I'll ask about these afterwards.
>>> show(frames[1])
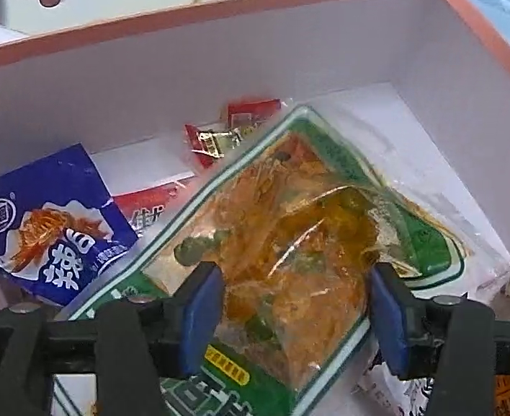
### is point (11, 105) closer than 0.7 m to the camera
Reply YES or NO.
YES

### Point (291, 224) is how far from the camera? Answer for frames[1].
It's roughly 0.155 m from the lens.

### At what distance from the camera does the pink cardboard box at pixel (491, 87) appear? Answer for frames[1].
I'd say 0.348 m.

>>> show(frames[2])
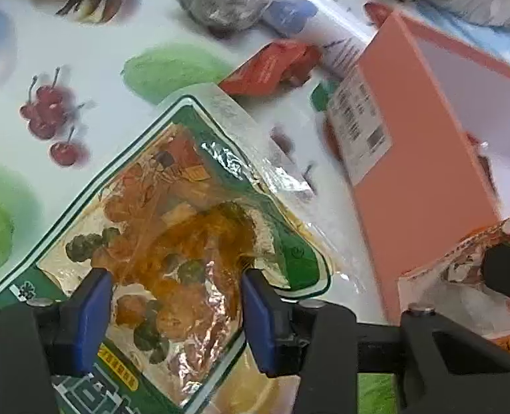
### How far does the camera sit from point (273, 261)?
Looks like 0.156 m.

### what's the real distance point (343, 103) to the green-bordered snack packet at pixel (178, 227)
It comes to 0.308 m.

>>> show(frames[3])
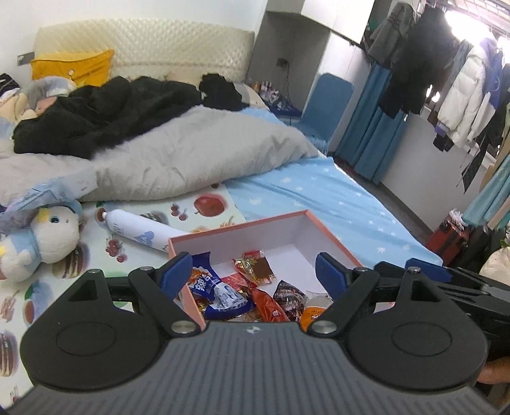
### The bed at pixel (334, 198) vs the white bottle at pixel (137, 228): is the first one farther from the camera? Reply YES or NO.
YES

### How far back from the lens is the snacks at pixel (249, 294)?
0.445 m.

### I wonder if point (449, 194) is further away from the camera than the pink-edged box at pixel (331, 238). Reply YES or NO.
YES

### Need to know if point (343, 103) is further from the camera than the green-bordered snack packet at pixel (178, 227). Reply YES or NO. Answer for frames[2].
YES

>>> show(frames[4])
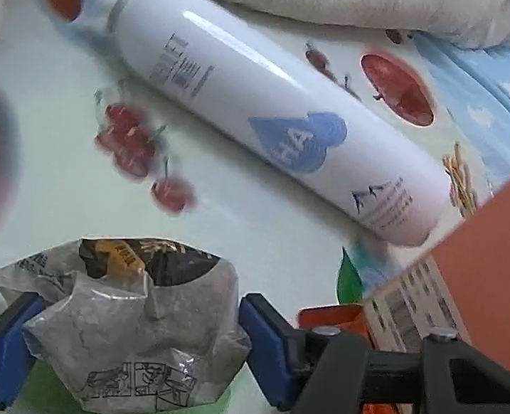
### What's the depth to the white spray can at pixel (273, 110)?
Roughly 0.279 m.

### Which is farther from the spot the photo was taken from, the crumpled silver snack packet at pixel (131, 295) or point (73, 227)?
point (73, 227)

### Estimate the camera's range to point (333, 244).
Approximately 0.310 m.

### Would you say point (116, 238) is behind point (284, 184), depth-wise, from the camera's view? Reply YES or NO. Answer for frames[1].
YES

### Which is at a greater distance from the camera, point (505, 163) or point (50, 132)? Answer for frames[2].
Looks like point (505, 163).

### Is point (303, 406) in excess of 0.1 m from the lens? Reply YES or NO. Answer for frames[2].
NO

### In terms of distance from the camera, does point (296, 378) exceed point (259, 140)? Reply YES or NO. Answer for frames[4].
NO

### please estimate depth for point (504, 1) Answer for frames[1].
About 0.543 m from the camera.

